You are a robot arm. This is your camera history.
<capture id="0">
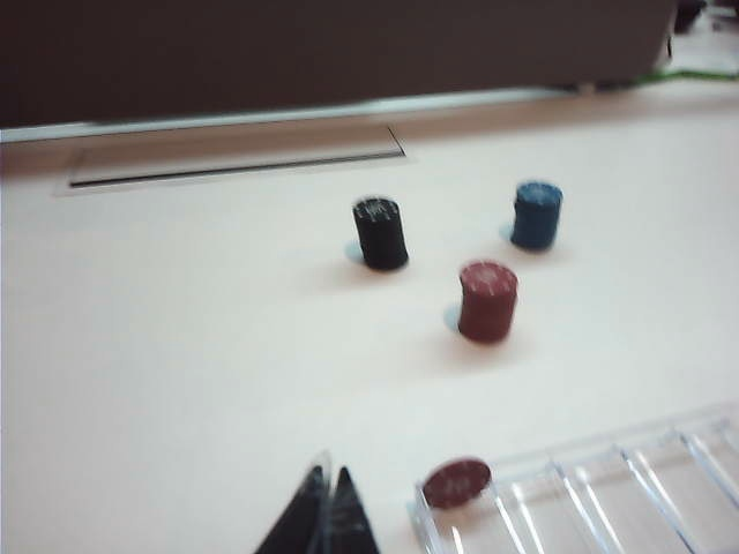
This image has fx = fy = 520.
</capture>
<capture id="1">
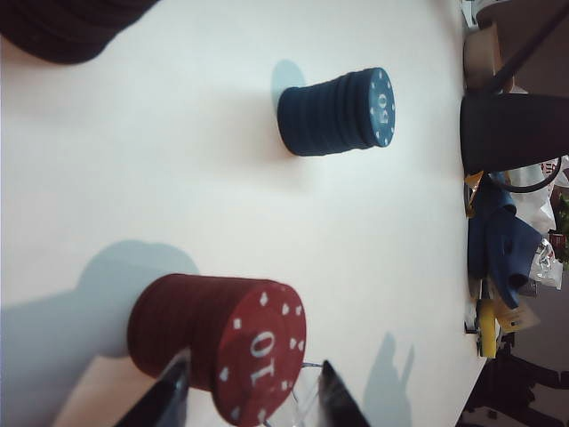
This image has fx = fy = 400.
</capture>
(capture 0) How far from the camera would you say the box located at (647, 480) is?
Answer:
Approx. 302 mm.
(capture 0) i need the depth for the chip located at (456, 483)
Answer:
Approx. 274 mm.
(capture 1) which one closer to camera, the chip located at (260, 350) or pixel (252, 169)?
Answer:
The chip located at (260, 350).
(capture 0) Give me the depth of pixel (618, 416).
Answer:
Approx. 337 mm.
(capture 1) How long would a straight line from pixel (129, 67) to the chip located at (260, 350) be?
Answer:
Approx. 106 mm.
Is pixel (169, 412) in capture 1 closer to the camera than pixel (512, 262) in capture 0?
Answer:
Yes.
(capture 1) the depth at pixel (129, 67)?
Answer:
Approx. 142 mm.
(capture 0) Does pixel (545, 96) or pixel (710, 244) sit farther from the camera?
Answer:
Pixel (545, 96).
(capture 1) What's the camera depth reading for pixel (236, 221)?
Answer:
Approx. 191 mm.
